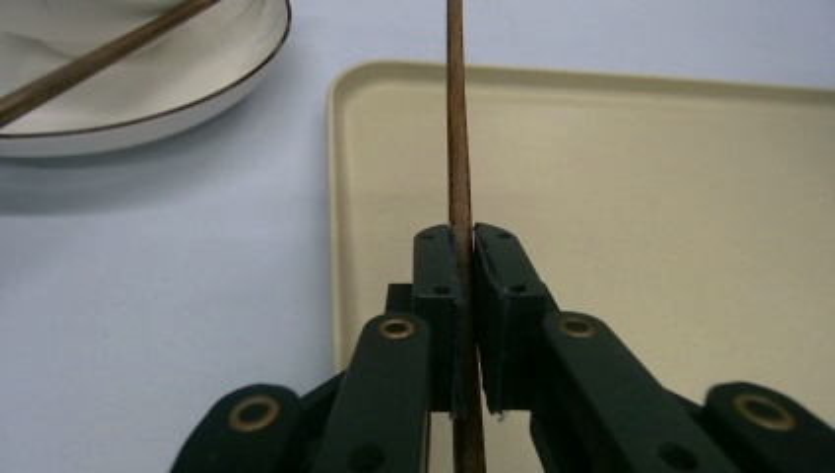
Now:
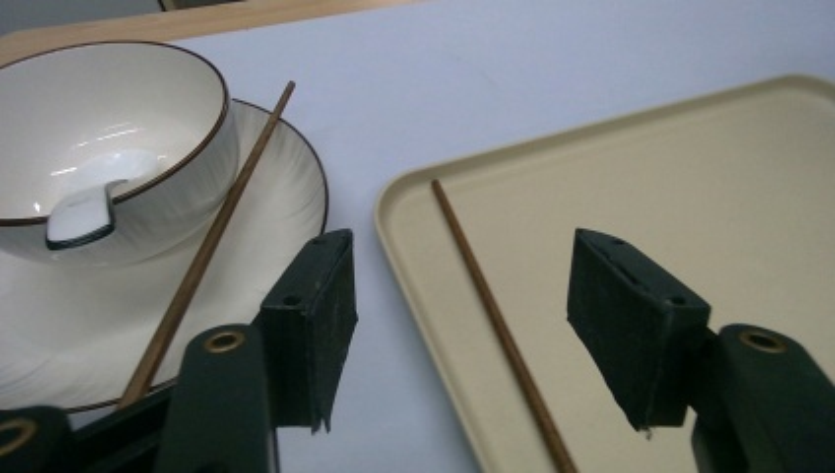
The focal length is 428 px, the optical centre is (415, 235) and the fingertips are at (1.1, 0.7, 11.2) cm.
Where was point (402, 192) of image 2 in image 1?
[374, 80]
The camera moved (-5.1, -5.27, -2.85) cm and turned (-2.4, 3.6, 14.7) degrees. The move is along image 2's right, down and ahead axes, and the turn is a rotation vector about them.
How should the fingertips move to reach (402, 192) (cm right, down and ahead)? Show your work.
Match in image 1: (374, 80)
Lens distortion: small
With the camera's turn undone = (374, 80) rotated by (2.4, -3.6, -14.7) degrees = (305, 77)
Parallax in y = 77 - 192 = -115 px
Pixels from centre = 77 - 235 = -158 px
Depth = (focal length · move down - pixels from centre · move ahead) / parallax = (428 · (-5.27) - (-158) · (-2.85)) / (-115) = (-2255.56 - 450.3) / (-115) = -2705.86 / (-115) = 23.5 cm
Right of the camera = (x - centre x) · depth / focal length = (402 - 415) · 23.5 / 428 = -0.7 cm
Down from the camera = (y - centre y) · depth / focal length = (192 - 235) · 23.5 / 428 = -2.4 cm
From the fingertips = (right, down, depth) - fingertips = (-0.7, -2.4, 23.5) - (1.1, 0.7, 11.2) = (-1.8, -3.1, 12.3) cm
Between the fingers? no
